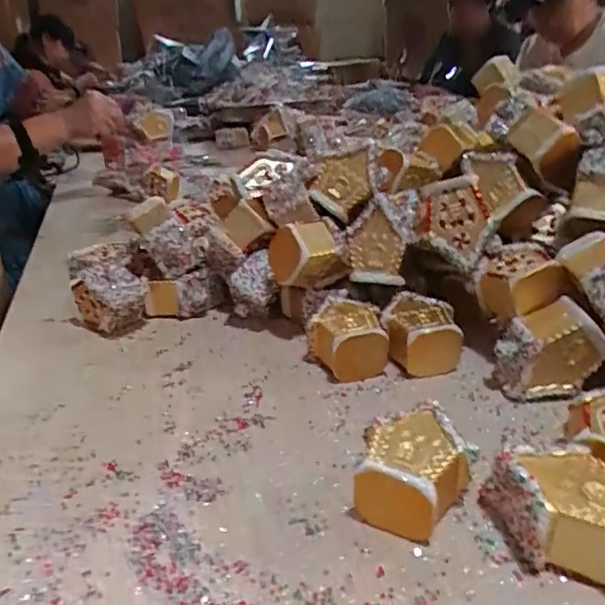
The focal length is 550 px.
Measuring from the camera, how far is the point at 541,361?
1.389ft

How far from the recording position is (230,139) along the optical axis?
173.6 cm

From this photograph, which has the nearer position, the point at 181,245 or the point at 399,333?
the point at 399,333

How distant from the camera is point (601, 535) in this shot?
27.6cm

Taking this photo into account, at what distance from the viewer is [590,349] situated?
0.424 meters

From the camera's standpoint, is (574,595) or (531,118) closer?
(574,595)

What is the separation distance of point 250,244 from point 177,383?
0.539ft

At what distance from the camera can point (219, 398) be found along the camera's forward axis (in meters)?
0.466

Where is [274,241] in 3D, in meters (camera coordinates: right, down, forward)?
(-0.027, -0.060, 0.545)

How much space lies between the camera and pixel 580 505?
0.290 metres

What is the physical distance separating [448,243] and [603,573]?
11.19 inches

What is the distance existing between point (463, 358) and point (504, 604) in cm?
23.1

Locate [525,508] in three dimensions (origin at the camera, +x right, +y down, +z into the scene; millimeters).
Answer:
(122, 113, 301)

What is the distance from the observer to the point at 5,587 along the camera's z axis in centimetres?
31.1

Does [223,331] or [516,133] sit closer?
[516,133]

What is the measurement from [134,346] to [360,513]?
31.3cm

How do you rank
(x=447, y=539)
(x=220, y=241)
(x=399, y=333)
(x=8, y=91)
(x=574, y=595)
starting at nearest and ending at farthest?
1. (x=574, y=595)
2. (x=447, y=539)
3. (x=399, y=333)
4. (x=220, y=241)
5. (x=8, y=91)

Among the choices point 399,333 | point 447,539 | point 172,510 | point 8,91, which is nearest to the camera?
point 447,539

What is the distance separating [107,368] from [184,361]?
7.2 centimetres

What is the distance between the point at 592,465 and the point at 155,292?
0.438 meters

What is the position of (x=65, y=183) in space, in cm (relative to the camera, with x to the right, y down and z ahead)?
(-60.6, -30.5, 140.4)

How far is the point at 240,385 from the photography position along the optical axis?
0.482 m

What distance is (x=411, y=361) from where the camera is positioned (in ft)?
1.527
